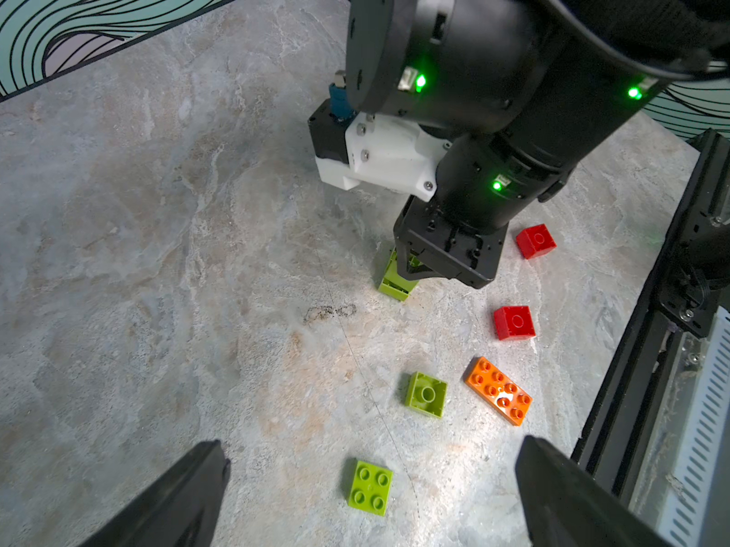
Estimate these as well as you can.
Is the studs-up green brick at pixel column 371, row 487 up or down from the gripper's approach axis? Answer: Down.
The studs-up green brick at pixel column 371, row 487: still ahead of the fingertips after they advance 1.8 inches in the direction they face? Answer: Yep.
